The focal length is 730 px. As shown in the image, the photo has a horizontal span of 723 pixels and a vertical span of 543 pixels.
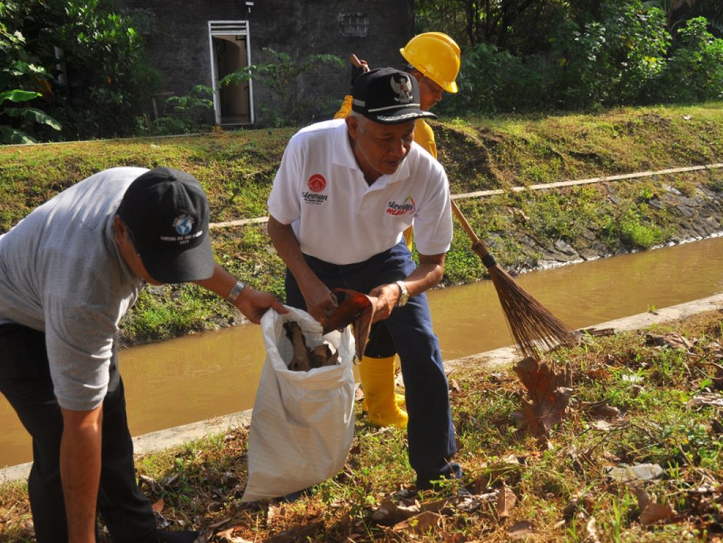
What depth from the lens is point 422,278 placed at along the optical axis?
3.08 meters

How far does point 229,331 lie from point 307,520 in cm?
347

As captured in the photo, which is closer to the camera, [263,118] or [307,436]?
[307,436]

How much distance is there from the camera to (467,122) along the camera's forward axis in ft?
33.5

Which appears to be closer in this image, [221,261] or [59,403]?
[59,403]

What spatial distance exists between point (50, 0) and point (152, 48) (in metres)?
1.60

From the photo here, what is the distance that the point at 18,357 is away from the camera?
236 cm

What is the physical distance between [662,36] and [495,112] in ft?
13.4

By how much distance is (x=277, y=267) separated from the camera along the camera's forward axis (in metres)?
6.97

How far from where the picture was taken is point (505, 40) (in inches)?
564

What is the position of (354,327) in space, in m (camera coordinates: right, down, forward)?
(-0.03, 0.22, 2.81)

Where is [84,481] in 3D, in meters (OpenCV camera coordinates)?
(-0.81, 0.61, 2.14)

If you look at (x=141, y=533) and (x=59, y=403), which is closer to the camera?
(x=59, y=403)

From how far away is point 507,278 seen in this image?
4.28 m

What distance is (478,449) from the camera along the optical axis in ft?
11.4

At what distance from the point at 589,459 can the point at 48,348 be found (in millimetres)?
2065

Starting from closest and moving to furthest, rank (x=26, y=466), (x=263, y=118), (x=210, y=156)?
1. (x=26, y=466)
2. (x=210, y=156)
3. (x=263, y=118)

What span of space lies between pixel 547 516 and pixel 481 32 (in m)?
13.4

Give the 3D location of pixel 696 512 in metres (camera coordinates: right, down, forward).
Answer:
(1.09, 0.79, 2.37)

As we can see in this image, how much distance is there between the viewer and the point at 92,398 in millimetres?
2109

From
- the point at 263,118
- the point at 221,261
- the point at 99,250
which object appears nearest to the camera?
the point at 99,250

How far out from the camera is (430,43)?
14.8 ft

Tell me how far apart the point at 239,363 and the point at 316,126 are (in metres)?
3.02
